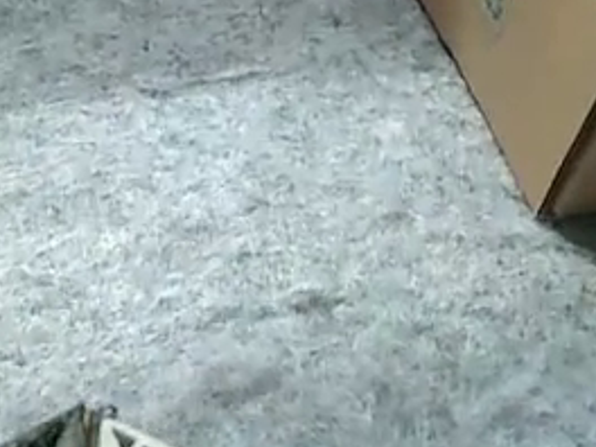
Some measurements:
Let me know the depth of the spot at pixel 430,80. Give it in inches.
9.3in.
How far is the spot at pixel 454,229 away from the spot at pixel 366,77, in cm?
4.4cm.
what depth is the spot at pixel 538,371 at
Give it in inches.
7.7in.
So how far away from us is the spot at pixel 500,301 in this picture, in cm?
20.3cm.
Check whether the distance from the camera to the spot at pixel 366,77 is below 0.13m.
No.
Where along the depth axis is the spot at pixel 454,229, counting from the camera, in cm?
21.2cm.
